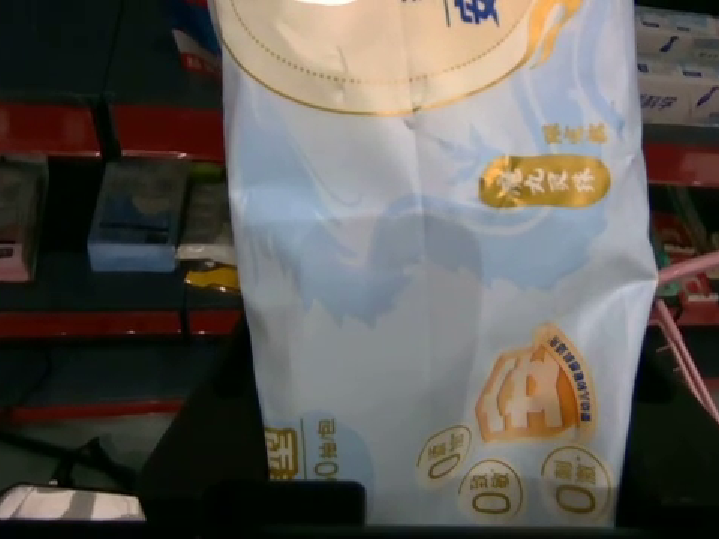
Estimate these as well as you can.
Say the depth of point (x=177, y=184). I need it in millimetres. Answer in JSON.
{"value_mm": 803}
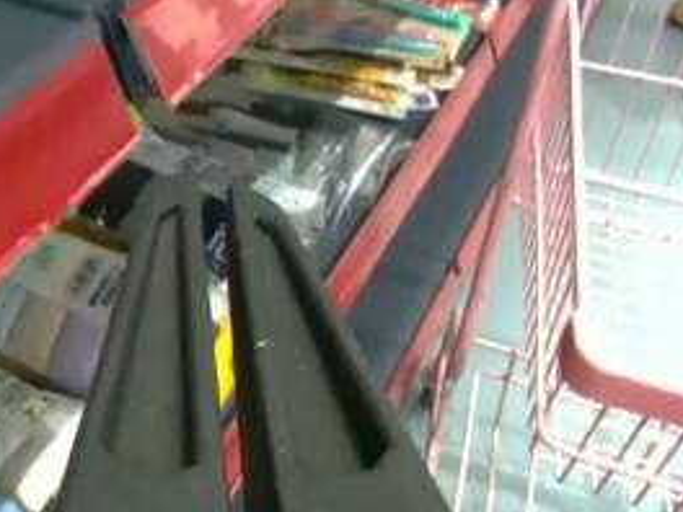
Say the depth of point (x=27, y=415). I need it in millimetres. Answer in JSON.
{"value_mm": 566}
